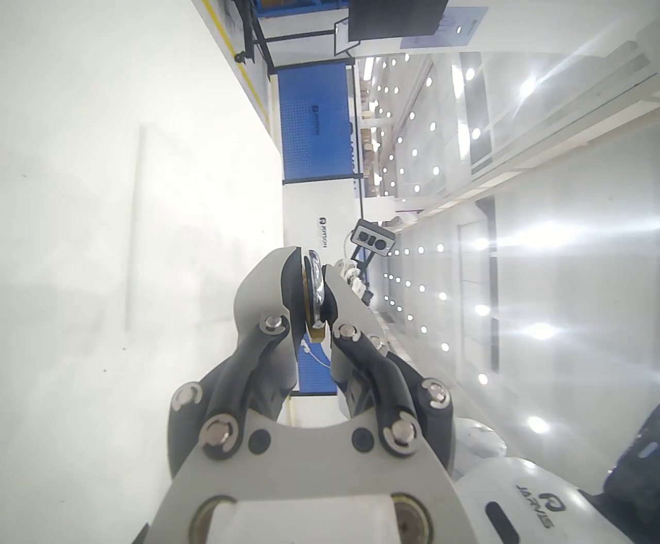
Which is closer to where the photo was taken from, the surface at (x=465, y=411) or the surface at (x=576, y=407)?
=> It looks like the surface at (x=576, y=407) is nearer.
Which is closer to where the photo was taken from, the surface at (x=55, y=359) or the surface at (x=245, y=56)?
=> It looks like the surface at (x=55, y=359) is nearer.
Which is closer to where the photo was taken from, the surface at (x=253, y=12) or the surface at (x=117, y=325)?
=> It looks like the surface at (x=117, y=325) is nearer.
Please tell me the depth of the surface at (x=547, y=36) as seen from the camera. In m, please.
=> Depth: 2.45m.
